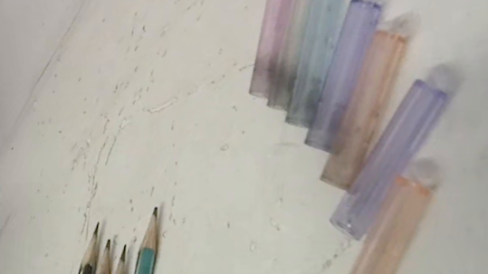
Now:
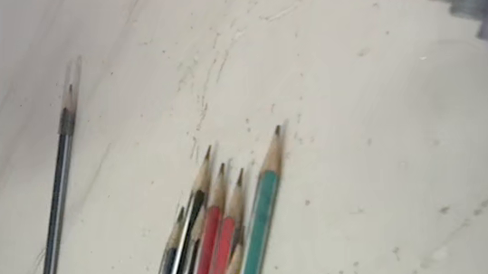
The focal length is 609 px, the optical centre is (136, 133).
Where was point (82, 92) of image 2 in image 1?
out of view
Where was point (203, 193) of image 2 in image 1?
[91, 267]
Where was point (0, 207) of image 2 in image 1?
out of view
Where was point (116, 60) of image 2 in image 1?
[16, 136]
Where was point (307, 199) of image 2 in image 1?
out of view
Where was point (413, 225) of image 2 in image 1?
out of view
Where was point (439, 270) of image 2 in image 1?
out of view
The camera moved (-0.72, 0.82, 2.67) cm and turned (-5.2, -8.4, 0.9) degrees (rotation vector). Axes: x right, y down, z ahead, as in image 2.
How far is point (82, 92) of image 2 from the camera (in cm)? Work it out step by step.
In image 1: out of view, so can't triangulate
Depth ≈ 40.7 cm
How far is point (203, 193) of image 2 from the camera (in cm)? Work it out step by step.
In image 1: (91, 267)
Lens distortion: small, but non-square pixels can throw off triangulation
Depth ≈ 26.6 cm
